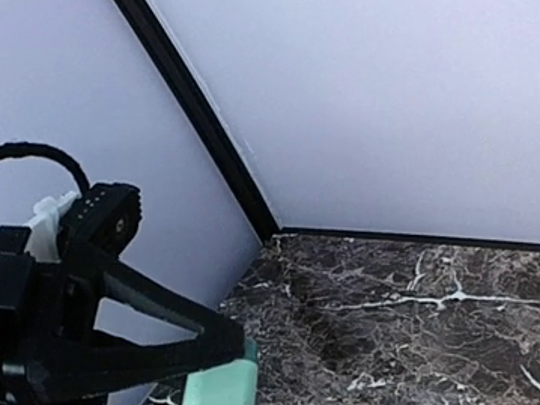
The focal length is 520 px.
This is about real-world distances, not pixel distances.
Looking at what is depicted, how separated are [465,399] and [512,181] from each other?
0.881 feet

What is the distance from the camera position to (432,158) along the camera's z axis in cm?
64.5

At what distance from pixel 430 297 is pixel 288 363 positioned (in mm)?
197

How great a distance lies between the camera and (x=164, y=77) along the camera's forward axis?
776mm

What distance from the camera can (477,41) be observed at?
20.21 inches

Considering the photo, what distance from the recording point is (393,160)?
686mm

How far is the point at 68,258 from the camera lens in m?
0.19

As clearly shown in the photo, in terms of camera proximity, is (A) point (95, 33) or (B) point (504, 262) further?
(A) point (95, 33)

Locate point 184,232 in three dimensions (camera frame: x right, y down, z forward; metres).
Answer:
(-0.135, 0.047, 0.803)

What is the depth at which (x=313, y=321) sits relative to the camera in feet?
2.20

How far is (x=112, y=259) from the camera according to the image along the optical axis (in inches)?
7.84

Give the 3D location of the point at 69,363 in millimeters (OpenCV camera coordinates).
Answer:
(-67, 54, 159)

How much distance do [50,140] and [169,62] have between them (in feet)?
0.74

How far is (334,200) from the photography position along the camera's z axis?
80.1 cm

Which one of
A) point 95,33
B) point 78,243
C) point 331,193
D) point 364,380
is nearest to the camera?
point 78,243

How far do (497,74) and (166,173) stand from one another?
0.49 metres

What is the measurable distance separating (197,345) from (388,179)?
1.856 feet

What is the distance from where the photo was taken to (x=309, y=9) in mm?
604

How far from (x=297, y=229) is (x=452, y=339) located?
1.249ft

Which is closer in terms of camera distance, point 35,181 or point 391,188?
point 35,181

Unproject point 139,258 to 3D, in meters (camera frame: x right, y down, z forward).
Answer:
(-0.192, 0.081, 0.738)

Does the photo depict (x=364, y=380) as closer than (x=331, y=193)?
Yes

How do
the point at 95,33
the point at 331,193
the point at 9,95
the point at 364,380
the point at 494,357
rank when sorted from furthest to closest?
the point at 331,193
the point at 95,33
the point at 9,95
the point at 364,380
the point at 494,357
